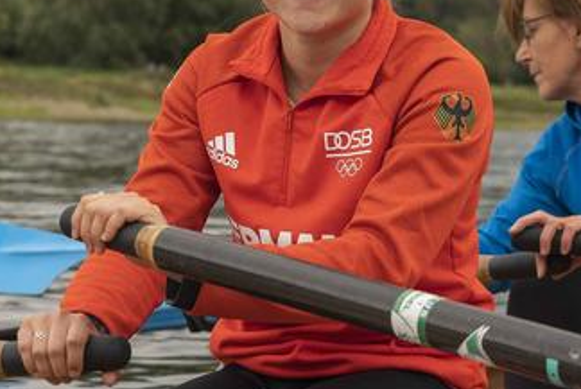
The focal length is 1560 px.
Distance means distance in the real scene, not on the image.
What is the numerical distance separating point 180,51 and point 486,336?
60.1m

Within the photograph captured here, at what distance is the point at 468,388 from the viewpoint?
151 inches

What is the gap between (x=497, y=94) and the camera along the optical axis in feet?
190

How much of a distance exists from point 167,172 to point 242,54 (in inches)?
14.5

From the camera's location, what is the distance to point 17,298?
1274 centimetres

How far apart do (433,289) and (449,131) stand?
0.39 metres

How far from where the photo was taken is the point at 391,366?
3.70 metres

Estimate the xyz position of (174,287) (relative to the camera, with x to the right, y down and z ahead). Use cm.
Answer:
(-28, 23, 388)

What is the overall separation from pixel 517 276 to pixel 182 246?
217cm

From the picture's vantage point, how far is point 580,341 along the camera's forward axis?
3.06 metres

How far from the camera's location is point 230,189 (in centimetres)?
398

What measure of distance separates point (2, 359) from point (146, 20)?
60388 mm

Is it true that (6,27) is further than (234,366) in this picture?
Yes

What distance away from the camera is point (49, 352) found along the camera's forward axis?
3616 millimetres

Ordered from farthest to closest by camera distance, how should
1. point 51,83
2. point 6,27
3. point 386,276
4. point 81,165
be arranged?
point 6,27 → point 51,83 → point 81,165 → point 386,276

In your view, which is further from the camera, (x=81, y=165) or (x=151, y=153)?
(x=81, y=165)

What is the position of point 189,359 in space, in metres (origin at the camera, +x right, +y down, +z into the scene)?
(-0.65, 1.07, 10.32)

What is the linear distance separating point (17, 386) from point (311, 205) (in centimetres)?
539

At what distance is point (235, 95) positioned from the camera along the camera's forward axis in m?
3.99

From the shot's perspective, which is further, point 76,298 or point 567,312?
point 567,312

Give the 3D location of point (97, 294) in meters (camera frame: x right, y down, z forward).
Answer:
(-0.46, 0.24, 3.83)

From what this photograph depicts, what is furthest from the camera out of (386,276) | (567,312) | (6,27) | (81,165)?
(6,27)

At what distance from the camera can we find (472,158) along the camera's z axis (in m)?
3.79
